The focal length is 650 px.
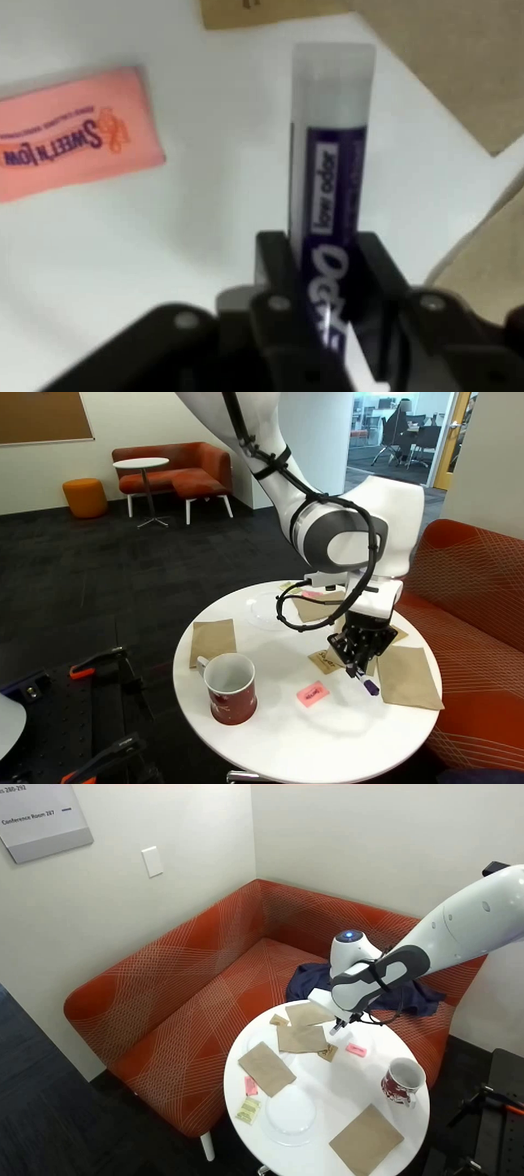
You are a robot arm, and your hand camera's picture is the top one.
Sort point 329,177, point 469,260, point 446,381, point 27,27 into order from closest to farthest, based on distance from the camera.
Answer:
point 446,381, point 329,177, point 27,27, point 469,260

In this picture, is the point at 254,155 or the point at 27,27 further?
the point at 254,155

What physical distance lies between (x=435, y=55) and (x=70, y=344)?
0.540ft

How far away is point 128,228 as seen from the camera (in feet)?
0.734

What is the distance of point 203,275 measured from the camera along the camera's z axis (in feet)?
0.767

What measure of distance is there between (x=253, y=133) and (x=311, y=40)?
34mm

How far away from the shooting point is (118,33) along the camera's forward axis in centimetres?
19.6

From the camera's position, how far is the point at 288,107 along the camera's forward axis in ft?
0.685

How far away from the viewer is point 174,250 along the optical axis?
22.9 centimetres

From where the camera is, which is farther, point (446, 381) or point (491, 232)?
point (491, 232)

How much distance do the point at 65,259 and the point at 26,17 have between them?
0.279 feet

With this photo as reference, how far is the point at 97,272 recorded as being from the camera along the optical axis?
23.0 cm

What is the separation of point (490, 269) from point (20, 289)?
0.168 meters

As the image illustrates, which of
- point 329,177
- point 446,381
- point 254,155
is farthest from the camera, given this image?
point 254,155

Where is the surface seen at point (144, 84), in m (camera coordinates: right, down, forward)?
(-0.037, -0.035, 0.203)

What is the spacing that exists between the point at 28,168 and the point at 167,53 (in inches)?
2.38

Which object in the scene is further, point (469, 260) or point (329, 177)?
point (469, 260)

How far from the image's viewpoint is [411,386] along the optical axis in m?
0.123

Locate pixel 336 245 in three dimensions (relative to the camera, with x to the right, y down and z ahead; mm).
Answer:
(17, 12, 158)

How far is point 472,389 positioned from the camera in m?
0.097

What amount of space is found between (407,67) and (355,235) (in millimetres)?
71

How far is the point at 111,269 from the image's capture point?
9.07 inches

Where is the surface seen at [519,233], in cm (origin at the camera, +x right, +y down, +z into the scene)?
(8.7, 1.3, 23.2)
